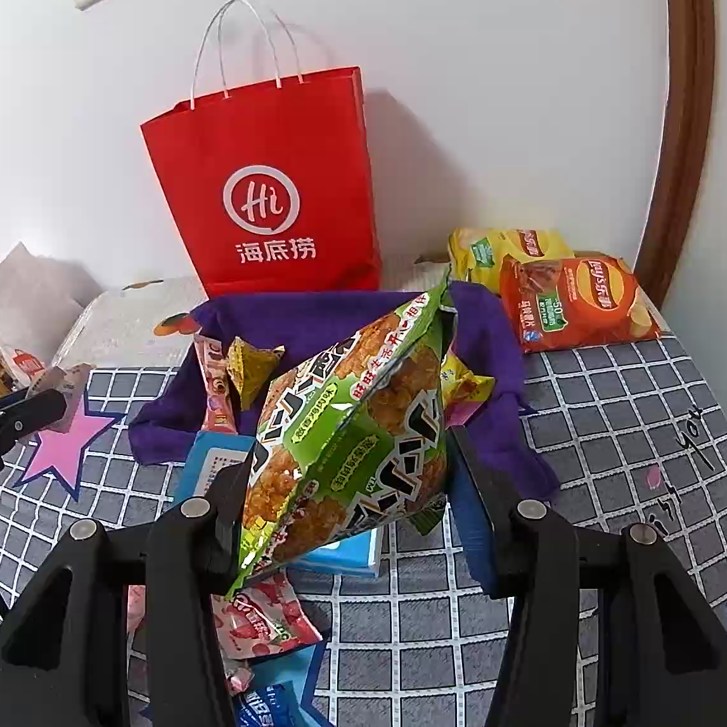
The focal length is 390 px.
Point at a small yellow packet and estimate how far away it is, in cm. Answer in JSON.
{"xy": [248, 364], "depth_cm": 36.5}
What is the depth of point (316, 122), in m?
0.329
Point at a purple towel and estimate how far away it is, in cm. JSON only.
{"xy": [301, 322], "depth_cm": 45.5}
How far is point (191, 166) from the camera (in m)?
0.354
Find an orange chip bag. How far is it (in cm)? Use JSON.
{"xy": [569, 302], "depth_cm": 38.3}
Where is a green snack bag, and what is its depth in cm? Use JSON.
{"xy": [350, 428], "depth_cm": 7.4}
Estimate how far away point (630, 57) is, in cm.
34.1
